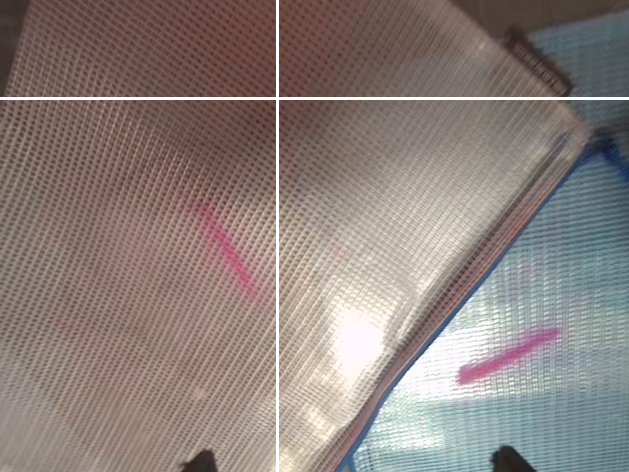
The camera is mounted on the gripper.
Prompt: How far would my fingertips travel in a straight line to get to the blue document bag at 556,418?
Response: 16.5 cm.

